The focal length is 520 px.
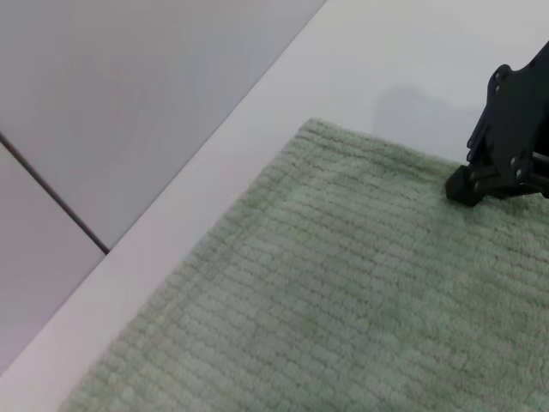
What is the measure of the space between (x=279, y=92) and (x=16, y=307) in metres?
0.27

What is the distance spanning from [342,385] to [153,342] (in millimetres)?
122

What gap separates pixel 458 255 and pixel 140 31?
0.825 feet

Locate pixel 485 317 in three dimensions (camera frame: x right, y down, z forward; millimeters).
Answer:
(120, 60, 291)

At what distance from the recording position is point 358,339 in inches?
11.85

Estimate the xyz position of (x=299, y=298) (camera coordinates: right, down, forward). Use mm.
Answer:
(19, 56, 326)

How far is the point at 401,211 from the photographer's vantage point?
1.134 ft

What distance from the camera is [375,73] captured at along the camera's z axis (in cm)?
44.1

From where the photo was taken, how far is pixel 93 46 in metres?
0.33

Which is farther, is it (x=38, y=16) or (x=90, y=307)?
(x=90, y=307)

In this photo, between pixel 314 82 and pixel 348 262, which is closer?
pixel 348 262

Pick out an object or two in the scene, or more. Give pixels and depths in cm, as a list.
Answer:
- grey wall [129,104]: 36.9 cm
- towel [344,300]: 31.8 cm

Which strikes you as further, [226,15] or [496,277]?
[226,15]

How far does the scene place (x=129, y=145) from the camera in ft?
1.25

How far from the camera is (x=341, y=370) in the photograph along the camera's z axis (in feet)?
0.96

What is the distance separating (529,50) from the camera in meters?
0.41

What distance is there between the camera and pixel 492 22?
44.0cm

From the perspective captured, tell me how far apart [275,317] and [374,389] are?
72mm
